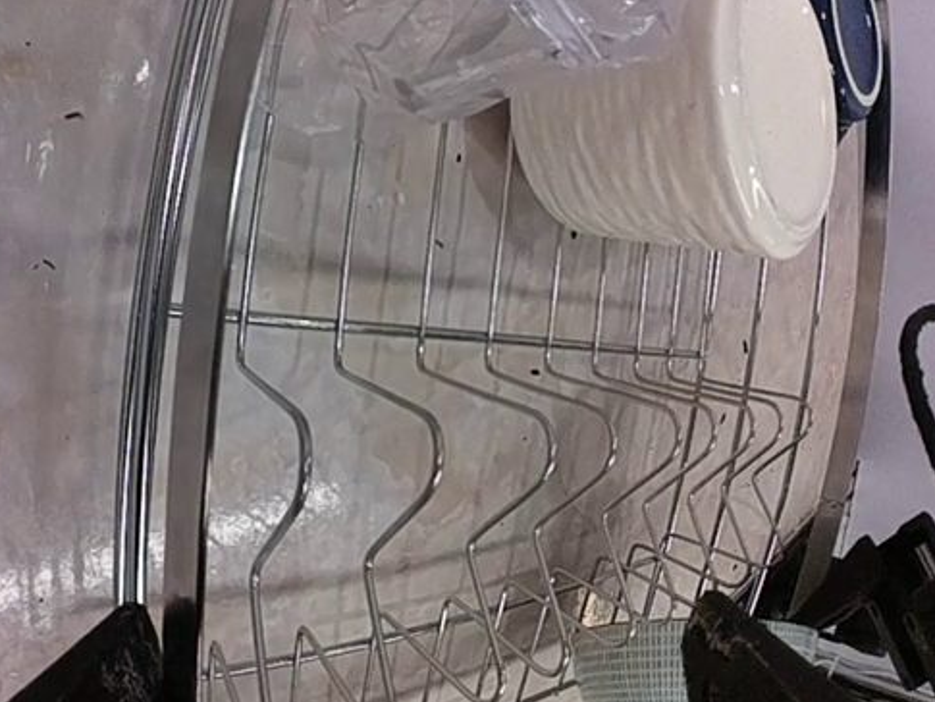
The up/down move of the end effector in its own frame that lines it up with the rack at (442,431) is 70 millimetres down.
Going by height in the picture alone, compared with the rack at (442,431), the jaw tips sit lower.
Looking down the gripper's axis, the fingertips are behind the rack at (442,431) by 147 millimetres.
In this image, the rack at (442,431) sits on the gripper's right.
